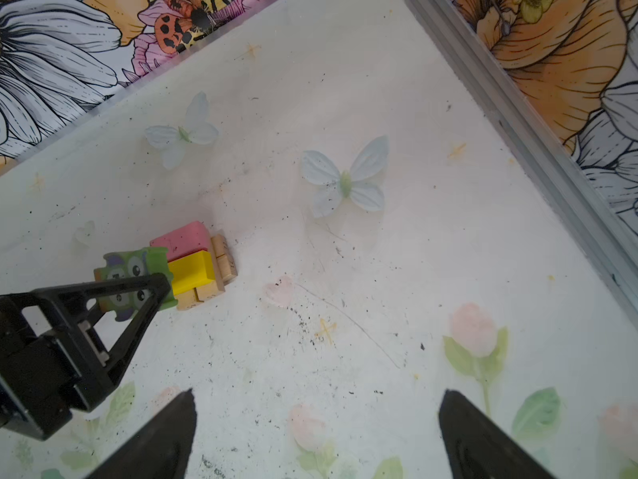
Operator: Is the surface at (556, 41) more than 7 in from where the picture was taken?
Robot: yes
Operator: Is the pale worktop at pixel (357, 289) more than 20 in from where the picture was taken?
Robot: no
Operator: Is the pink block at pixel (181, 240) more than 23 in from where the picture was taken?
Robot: no
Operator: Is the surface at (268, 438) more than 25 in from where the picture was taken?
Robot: no
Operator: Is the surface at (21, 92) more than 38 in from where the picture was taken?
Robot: no
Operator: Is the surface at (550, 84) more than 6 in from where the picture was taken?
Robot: yes
